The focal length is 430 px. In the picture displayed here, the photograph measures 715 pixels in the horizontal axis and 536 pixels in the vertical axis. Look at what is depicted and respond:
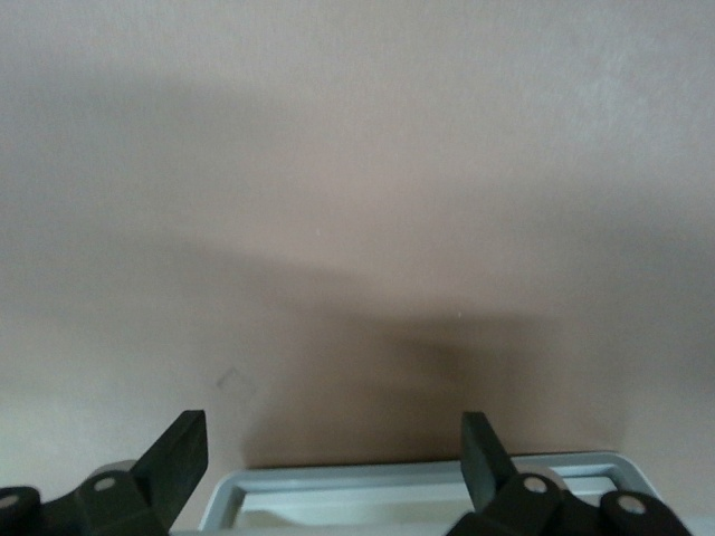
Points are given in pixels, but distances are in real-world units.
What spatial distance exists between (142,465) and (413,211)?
0.17 m

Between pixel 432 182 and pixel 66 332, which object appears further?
pixel 66 332

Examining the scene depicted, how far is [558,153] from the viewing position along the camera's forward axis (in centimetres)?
22.2

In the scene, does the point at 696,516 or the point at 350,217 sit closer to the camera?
the point at 350,217

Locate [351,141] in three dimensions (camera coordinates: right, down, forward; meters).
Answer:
(-0.005, -0.068, 0.224)

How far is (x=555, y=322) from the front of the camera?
0.858ft

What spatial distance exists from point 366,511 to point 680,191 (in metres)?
0.27

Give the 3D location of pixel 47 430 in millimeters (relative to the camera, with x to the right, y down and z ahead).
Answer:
(-228, 115, 312)

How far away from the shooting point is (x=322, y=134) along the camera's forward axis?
22.3cm

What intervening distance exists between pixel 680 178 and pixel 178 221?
10.75 inches

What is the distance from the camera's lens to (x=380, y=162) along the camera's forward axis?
22.8 centimetres

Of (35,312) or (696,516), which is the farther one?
(696,516)

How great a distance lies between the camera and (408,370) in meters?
0.28

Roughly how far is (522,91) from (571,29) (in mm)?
33

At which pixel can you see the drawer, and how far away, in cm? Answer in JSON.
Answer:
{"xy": [425, 478], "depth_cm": 29.4}

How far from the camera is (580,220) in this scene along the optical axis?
0.24 metres

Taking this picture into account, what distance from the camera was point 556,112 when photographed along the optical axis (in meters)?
0.21

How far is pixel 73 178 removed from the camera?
238 mm
